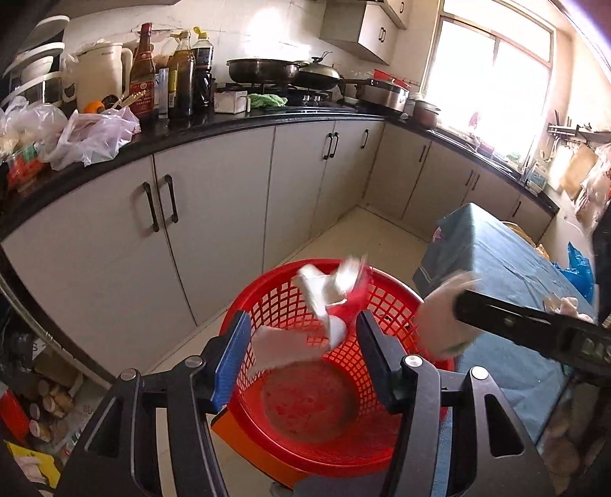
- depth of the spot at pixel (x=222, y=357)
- Approximately 8.0 centimeters.
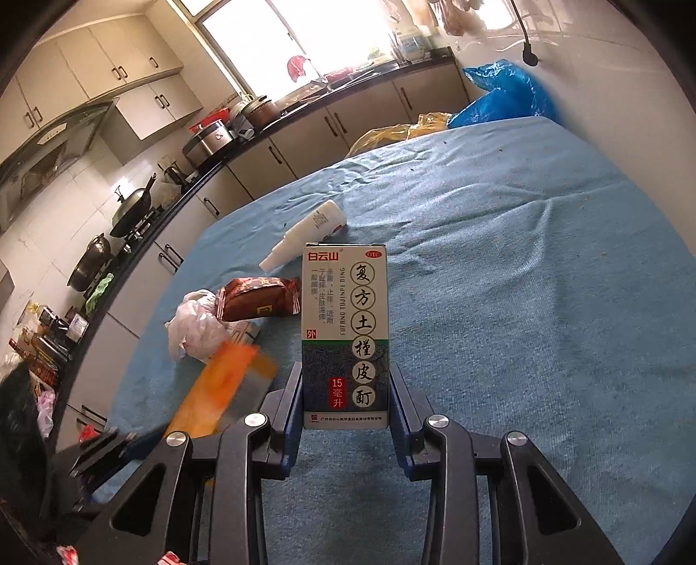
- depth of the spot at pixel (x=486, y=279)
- Approximately 15.4 centimeters.
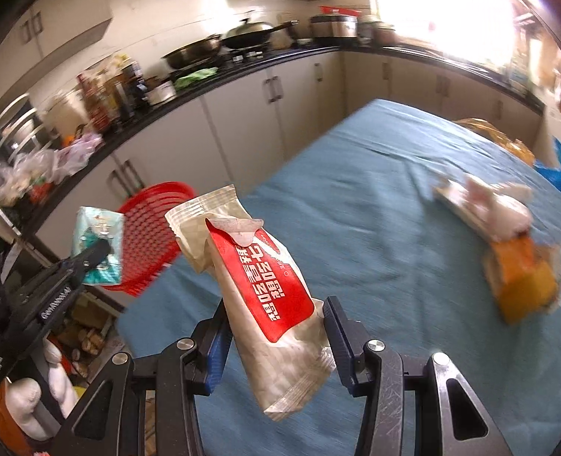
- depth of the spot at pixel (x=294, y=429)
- Approximately 12.2 centimeters.
